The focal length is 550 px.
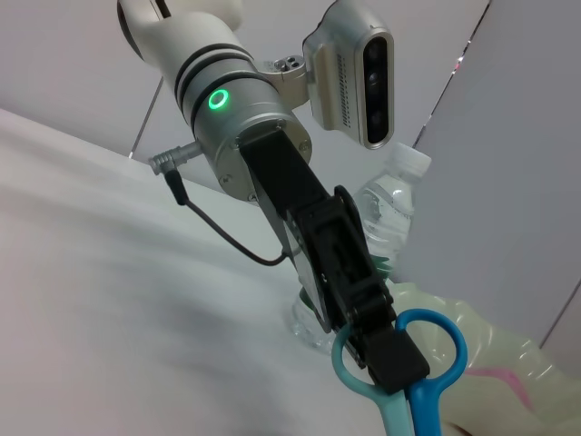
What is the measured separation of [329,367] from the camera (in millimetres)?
430

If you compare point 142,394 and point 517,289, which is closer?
point 142,394

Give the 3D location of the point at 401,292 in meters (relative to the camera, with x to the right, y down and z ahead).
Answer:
(0.102, 0.071, 0.532)

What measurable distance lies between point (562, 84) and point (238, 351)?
0.530 metres

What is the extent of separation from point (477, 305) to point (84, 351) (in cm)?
49.7

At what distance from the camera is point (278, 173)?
26.7 centimetres

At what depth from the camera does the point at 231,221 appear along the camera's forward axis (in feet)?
2.318

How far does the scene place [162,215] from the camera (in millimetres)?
590

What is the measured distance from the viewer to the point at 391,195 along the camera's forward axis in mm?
432

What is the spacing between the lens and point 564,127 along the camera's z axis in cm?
64.7

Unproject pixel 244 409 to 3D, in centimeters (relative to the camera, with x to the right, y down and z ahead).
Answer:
(-3.0, 11.0, 32.1)

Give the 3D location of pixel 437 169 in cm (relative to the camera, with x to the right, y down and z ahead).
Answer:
(21.3, -7.6, 83.7)

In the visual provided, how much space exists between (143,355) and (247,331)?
108 millimetres

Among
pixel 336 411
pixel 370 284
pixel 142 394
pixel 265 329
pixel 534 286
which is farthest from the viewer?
pixel 534 286

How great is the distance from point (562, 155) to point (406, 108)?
303 mm

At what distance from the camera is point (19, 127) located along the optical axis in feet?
2.150

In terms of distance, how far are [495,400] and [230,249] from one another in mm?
309

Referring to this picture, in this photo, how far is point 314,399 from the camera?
37.1 cm

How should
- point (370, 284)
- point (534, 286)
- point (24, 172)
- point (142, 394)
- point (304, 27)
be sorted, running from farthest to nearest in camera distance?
point (304, 27), point (534, 286), point (24, 172), point (142, 394), point (370, 284)

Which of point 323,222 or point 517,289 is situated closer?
point 323,222

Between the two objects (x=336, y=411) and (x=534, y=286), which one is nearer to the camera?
(x=336, y=411)

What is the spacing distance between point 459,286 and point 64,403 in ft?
1.803

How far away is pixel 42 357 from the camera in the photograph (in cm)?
28.0
